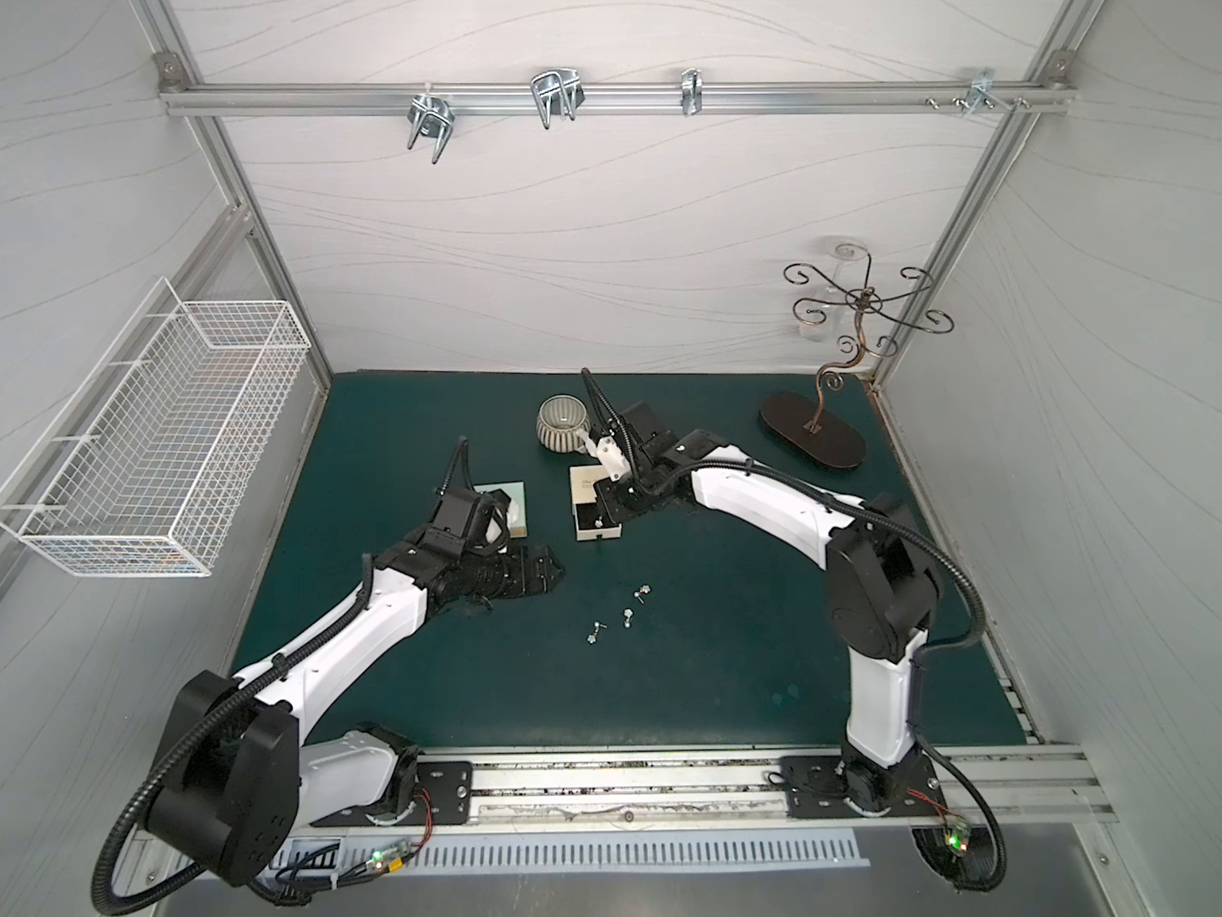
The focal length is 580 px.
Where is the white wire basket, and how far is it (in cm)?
(154, 462), 69.8 cm
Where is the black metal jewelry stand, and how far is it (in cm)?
(832, 442), 112.6 cm
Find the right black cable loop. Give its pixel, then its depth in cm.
(934, 751), 67.3 cm
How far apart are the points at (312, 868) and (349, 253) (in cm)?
92.1
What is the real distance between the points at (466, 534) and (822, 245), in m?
0.759
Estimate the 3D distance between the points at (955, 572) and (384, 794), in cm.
60.9
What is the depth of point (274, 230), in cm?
100.8
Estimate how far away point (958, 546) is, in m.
1.046
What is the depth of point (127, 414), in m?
0.679
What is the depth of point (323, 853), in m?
0.724
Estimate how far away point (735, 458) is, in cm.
65.4
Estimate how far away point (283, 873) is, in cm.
67.9
